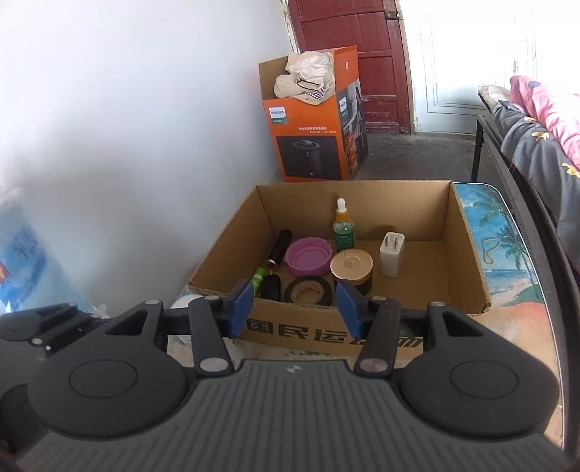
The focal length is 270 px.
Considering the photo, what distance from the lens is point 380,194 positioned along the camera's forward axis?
38.9 cm

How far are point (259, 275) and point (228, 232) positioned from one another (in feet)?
0.303

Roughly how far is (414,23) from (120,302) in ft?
7.378

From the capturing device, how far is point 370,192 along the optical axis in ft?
1.288

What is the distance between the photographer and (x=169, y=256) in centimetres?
103.0

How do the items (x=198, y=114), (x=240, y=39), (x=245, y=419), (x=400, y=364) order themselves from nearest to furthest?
(x=245, y=419) < (x=400, y=364) < (x=198, y=114) < (x=240, y=39)

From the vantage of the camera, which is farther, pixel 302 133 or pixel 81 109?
pixel 302 133

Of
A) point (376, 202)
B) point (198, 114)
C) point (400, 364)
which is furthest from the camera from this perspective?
point (198, 114)

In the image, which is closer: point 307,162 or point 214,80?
point 214,80

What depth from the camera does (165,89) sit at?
904 millimetres

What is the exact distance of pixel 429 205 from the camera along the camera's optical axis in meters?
0.374

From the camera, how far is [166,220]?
3.301 feet

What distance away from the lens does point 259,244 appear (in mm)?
446

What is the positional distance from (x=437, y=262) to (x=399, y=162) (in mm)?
1364

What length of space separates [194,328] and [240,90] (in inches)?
58.39

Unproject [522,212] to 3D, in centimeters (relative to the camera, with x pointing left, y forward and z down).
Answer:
(-69.4, 60.4, -3.2)

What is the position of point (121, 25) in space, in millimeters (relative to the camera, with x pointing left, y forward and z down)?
(625, 633, -719)

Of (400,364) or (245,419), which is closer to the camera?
(245,419)

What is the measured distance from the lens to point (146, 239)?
0.921 m

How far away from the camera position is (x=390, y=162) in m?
1.611

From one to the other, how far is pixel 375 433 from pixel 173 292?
46.25 inches

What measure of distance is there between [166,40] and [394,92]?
5.090 feet

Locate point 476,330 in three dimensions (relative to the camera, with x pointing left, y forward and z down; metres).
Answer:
(-0.055, 0.063, 0.032)
